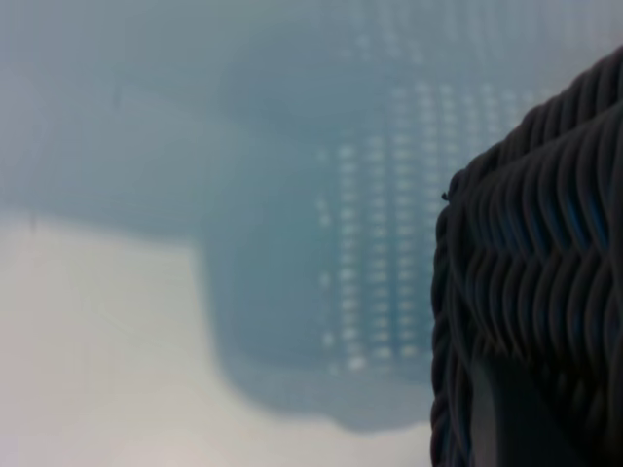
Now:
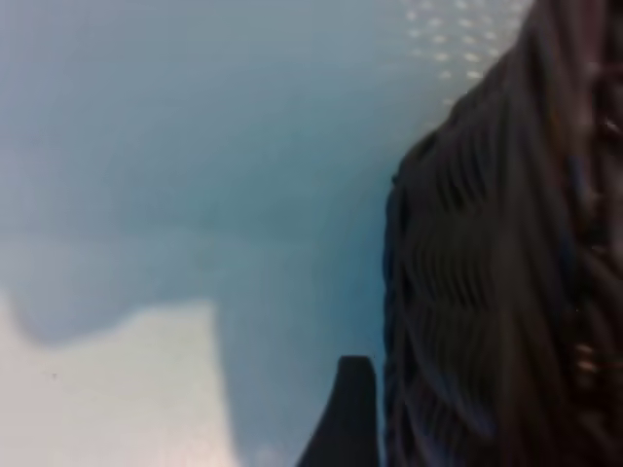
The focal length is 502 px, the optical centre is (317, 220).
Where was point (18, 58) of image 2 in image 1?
out of view
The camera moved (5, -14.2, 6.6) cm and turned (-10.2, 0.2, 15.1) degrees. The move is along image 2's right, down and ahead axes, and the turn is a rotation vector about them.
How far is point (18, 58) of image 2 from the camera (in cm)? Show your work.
Match in image 1: out of view, so can't triangulate
Estimated depth ≈ 5.5 cm
